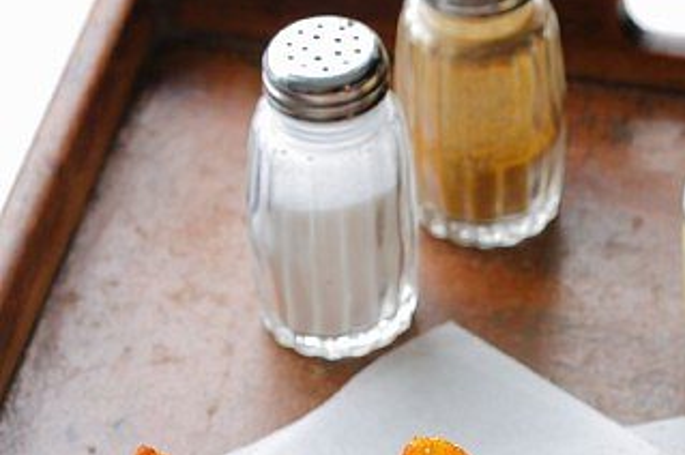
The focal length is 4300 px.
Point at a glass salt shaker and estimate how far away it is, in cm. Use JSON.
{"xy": [331, 192], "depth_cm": 103.4}
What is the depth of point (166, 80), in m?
1.141
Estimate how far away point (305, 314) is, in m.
1.053
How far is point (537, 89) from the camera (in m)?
1.072
